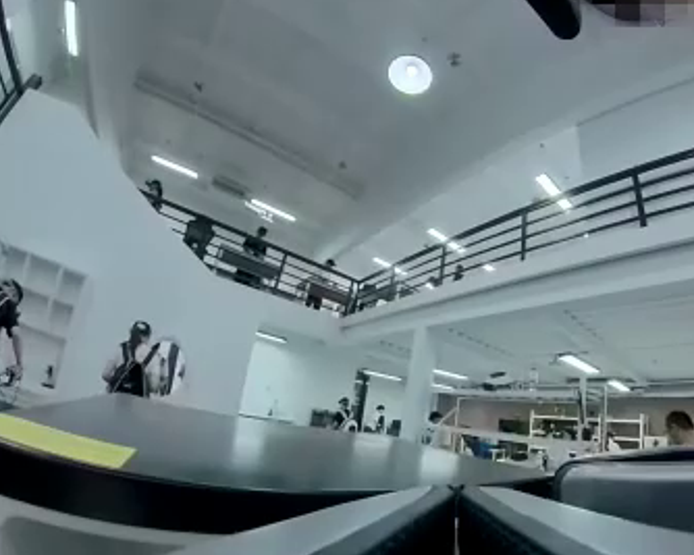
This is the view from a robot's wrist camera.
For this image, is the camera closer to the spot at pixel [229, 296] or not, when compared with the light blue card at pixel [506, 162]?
no light blue card in view
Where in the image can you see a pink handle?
can't see any pink handle
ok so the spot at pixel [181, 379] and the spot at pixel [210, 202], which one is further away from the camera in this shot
spot at pixel [210, 202]
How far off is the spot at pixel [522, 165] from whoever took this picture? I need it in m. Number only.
3.70
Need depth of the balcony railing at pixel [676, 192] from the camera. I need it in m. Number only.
1.70
